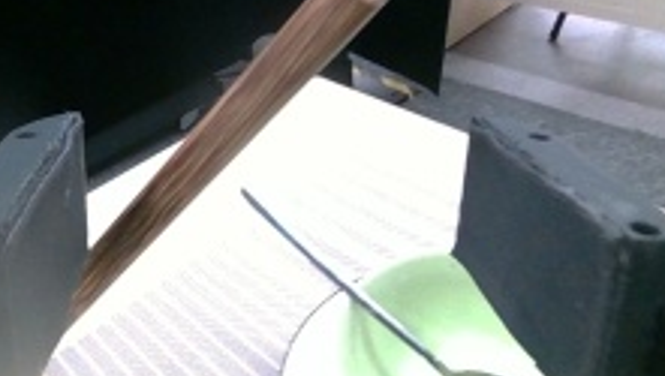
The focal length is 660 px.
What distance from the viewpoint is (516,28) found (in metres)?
2.09

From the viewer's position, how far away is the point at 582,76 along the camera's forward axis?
1851 millimetres

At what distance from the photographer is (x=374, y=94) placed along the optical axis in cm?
182.3

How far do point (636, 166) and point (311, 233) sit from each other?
125.5 cm

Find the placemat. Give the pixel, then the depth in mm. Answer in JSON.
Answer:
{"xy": [242, 359], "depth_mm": 393}

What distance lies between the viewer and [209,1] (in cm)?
154.7

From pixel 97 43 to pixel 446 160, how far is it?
3.519ft

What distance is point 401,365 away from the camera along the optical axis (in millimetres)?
355

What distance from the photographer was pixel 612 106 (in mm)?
1725

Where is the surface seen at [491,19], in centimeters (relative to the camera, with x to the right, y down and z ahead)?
(49.6, -53.9, 214.7)

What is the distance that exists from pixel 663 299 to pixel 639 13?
1.64 metres

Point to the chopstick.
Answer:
(242, 112)

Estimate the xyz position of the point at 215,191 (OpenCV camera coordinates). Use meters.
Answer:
(-0.095, 0.002, 0.520)

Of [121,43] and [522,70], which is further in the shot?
[522,70]

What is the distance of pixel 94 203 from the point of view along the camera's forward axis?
0.52m

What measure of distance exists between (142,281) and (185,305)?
0.04 m

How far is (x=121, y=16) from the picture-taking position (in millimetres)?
1380

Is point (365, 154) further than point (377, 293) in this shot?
Yes

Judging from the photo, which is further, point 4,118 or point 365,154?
point 4,118
